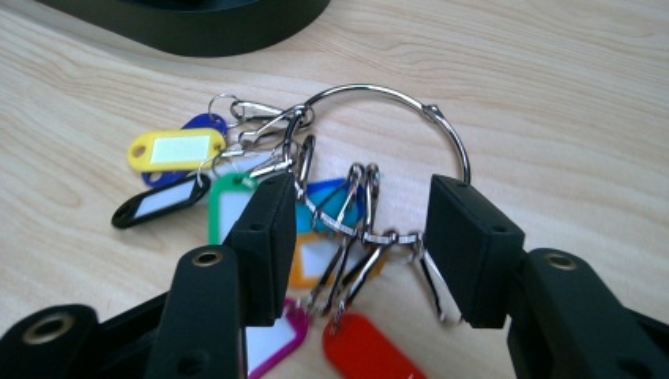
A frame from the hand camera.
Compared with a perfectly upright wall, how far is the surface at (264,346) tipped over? 87°.
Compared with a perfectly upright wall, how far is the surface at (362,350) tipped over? 88°.
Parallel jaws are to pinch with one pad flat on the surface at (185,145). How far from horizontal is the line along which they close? 85°.
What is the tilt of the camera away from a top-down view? 25°.
